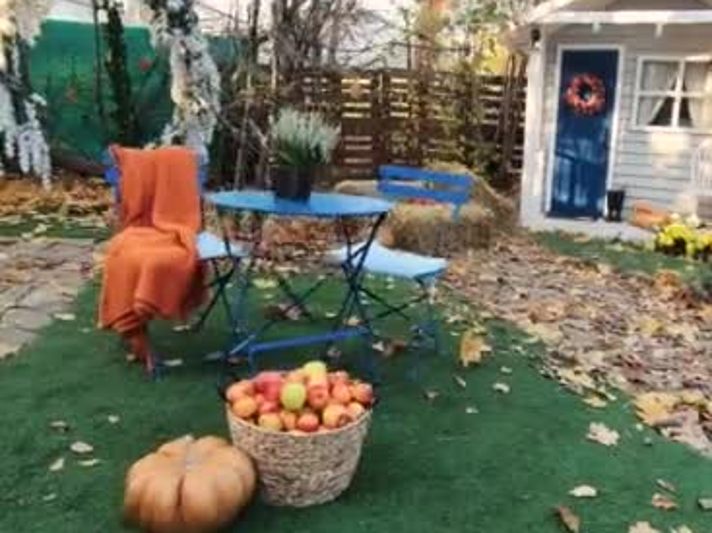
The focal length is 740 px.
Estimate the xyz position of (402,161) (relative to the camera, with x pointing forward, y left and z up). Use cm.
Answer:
(934, -60, 133)

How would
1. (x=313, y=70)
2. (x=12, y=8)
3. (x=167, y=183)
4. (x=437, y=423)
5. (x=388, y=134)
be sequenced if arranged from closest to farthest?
(x=437, y=423)
(x=167, y=183)
(x=12, y=8)
(x=313, y=70)
(x=388, y=134)

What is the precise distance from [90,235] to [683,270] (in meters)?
4.85

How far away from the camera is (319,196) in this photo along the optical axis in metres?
3.63

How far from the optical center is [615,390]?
133 inches

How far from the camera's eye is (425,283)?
358 centimetres

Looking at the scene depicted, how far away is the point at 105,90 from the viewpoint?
347 inches

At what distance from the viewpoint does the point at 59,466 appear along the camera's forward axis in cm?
252

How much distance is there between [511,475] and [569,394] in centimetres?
85

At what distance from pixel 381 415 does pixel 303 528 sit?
0.81 metres

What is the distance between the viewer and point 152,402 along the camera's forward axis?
303cm

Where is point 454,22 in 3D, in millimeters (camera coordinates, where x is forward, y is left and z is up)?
(10140, -1385, 3419)

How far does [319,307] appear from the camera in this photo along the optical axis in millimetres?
4371

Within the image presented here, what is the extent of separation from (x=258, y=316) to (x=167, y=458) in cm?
190

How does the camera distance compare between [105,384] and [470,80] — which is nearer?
[105,384]

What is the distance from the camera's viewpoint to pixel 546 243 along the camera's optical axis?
23.4 feet

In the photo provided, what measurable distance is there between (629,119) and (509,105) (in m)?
2.06

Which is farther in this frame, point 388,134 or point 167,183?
point 388,134

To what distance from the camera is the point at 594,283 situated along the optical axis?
5.51 metres

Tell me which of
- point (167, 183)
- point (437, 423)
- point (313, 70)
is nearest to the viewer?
point (437, 423)

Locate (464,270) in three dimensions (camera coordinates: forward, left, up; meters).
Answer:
(5.67, -0.85, -0.03)

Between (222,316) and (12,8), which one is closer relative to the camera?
(222,316)

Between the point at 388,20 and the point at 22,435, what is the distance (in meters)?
8.33
